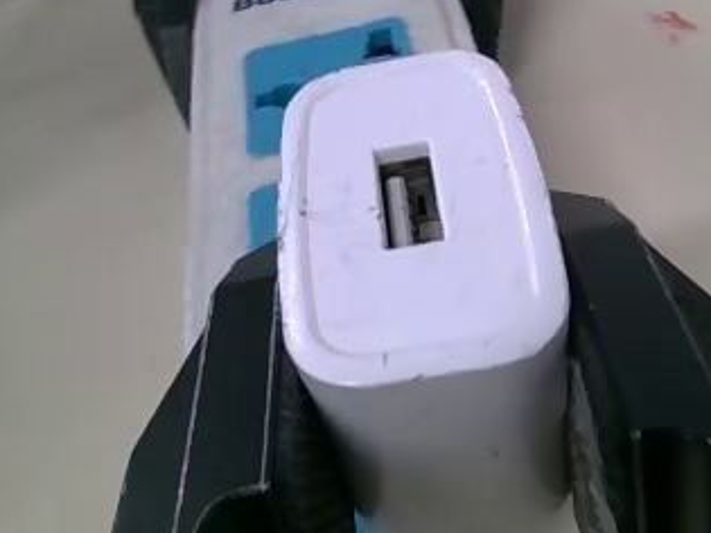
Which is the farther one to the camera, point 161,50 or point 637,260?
point 161,50

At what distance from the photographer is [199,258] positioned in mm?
152

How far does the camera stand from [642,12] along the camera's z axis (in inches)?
7.99

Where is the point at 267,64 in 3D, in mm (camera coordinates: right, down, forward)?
(-18, -40, 176)

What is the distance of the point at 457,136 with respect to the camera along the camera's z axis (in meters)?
0.09

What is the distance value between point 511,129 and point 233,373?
35 millimetres

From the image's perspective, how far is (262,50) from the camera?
179 mm

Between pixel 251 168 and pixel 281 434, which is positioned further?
pixel 251 168

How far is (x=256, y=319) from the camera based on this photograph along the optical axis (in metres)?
0.08

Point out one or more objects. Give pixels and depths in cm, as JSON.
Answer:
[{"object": "charger", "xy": [423, 281], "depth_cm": 7.5}]

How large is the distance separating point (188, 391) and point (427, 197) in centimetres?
2.9

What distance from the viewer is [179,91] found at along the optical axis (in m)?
0.20

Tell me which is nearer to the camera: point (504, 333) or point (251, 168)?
point (504, 333)

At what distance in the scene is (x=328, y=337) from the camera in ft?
0.24

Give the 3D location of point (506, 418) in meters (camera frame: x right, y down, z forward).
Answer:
(0.012, 0.012, 0.075)

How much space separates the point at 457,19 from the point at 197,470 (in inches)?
5.28

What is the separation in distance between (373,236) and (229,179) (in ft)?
0.28

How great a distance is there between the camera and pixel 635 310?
0.07 m
